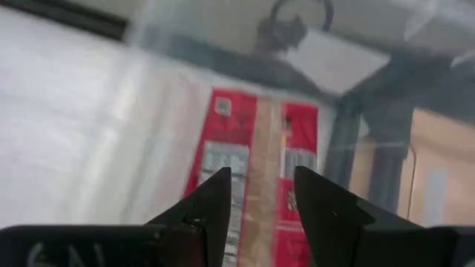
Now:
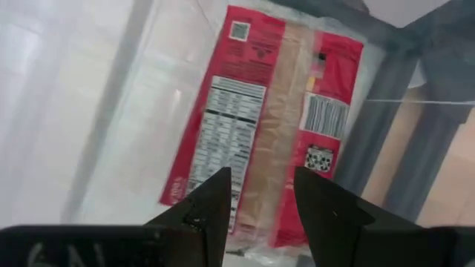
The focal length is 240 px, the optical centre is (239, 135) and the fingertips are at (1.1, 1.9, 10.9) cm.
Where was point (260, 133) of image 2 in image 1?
[249, 184]
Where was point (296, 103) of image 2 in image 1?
[274, 157]
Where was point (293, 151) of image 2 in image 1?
[278, 197]
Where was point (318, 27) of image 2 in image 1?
[282, 98]
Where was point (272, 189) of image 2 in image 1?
[264, 233]
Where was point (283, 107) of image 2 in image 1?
[264, 161]
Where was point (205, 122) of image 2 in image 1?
[202, 180]
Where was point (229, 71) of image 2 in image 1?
[218, 137]
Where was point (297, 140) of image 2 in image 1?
[279, 187]
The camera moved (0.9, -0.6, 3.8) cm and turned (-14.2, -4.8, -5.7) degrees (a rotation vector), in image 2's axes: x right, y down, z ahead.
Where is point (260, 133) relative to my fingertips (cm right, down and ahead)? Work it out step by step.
Match in image 1: (249, 184)
Lens distortion: small
Corrected for the turn = (249, 184) rotated by (14.2, 4.8, 5.7) degrees = (267, 126)
Shift in x = 267 − 260 = 7 px, too small to triangulate
Estimated depth ≈ 16.7 cm
Right of the camera = (x − centre x) × depth ÷ focal length = (260 − 239) × 16.7 ÷ 240 = 1.5 cm
Down from the camera = (y − centre y) × depth ÷ focal length = (133 − 135) × 16.7 ÷ 240 = -0.1 cm
From the fingertips = (right, down, depth) − fingertips = (1.5, -0.1, 16.7) − (1.1, 1.9, 10.9) = (0.4, -2.0, 5.8) cm
Would closing now pinch that exact spot? no
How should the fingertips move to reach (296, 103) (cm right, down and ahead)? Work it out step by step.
Match in image 1: (274, 157)
Lens distortion: small
Corrected for the turn = (274, 157) rotated by (14.2, 4.8, 5.7) degrees = (296, 102)
Shift in y = 102 − 103 = -1 px, too small to triangulate
Estimated depth ≈ 16.9 cm
Right of the camera = (x − centre x) × depth ÷ focal length = (296 − 239) × 16.9 ÷ 240 = 4.0 cm
Down from the camera = (y − centre y) × depth ÷ focal length = (103 − 135) × 16.9 ÷ 240 = -2.3 cm
From the fingertips = (right, down, depth) − fingertips = (4.0, -2.3, 16.9) − (1.1, 1.9, 10.9) = (2.9, -4.2, 6.0) cm
Would closing now pinch that exact spot? no
